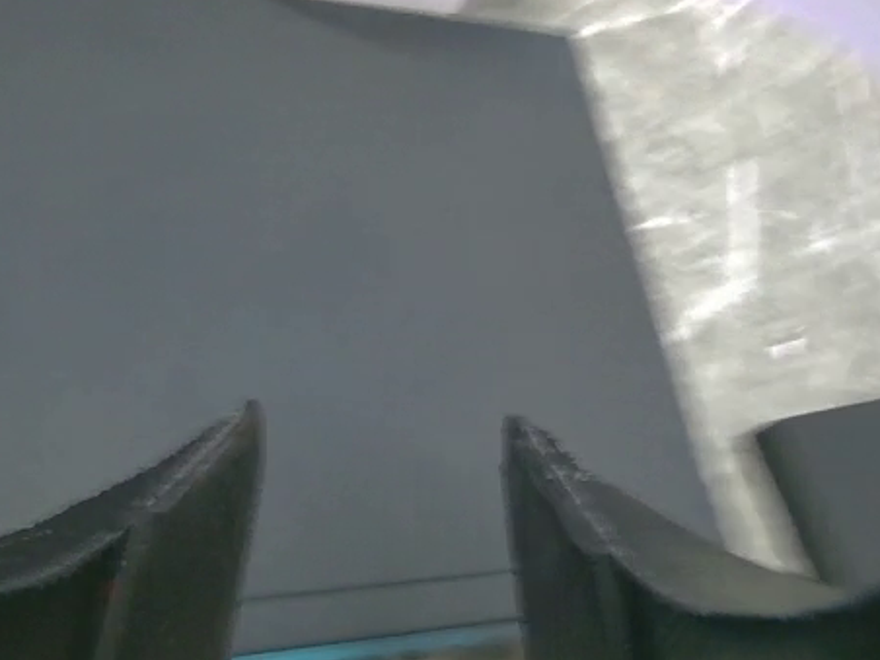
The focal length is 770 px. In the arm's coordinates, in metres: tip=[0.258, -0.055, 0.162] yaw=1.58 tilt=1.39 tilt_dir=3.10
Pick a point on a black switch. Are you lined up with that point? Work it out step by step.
Black switch: at (180, 197)
Going straight down, the gripper lands at: (290, 553)
Offset right in the picture ≈ -0.055 m
Offset up in the picture ≈ 0.131 m
Picture right, in the arm's axes = (cos(yaw), sin(yaw)) = (cos(1.58), sin(1.58)) = (-0.009, 1.000)
Picture up, in the arm's axes = (-sin(yaw), cos(yaw)) = (-1.000, -0.009)
Move = offset right × picture right + offset up × picture up = -0.055 × (-0.009, 1.000) + 0.131 × (-1.000, -0.009) = (-0.131, -0.056) m
Goal = tip + move = (0.258, -0.055) + (-0.131, -0.056) = (0.127, -0.111) m
Length of the move = √((-0.131)² + (-0.056)²) = 0.142 m
Lined up (within 0.02 m)? 0.142 ≥ 0.02, so no
